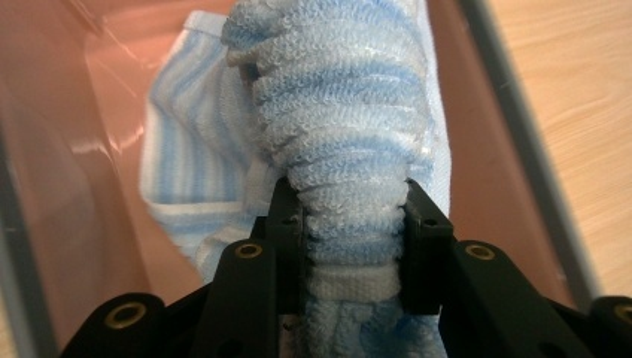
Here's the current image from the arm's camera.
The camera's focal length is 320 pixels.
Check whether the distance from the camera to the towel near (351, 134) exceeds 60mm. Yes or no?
Yes
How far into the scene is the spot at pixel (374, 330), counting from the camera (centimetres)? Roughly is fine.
The depth is 8cm.
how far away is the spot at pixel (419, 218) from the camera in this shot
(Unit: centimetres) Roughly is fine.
The depth is 8cm.
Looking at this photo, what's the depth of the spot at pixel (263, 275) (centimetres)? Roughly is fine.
Roughly 6cm from the viewpoint.
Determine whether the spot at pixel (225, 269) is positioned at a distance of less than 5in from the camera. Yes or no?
Yes
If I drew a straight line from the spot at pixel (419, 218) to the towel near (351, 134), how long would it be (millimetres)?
Around 26mm.
